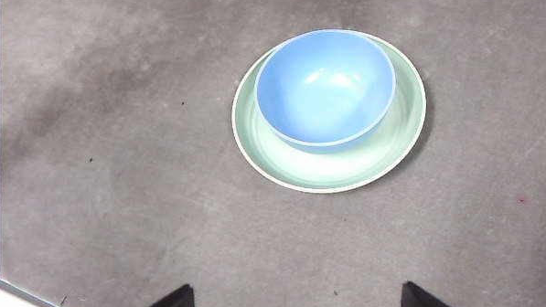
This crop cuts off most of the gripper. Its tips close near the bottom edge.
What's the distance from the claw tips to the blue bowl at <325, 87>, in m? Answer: 0.379
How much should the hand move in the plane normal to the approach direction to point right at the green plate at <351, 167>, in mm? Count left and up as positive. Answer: (-55, -52)
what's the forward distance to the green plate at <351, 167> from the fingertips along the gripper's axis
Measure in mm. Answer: 301
